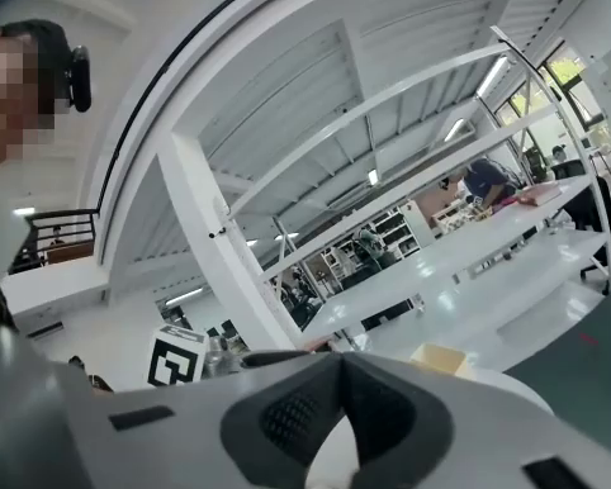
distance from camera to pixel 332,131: 32.7 inches
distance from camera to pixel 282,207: 60.6 inches
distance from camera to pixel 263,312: 41.1 inches
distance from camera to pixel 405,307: 64.0 inches
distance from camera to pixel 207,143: 68.9 inches
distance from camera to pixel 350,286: 61.2 inches
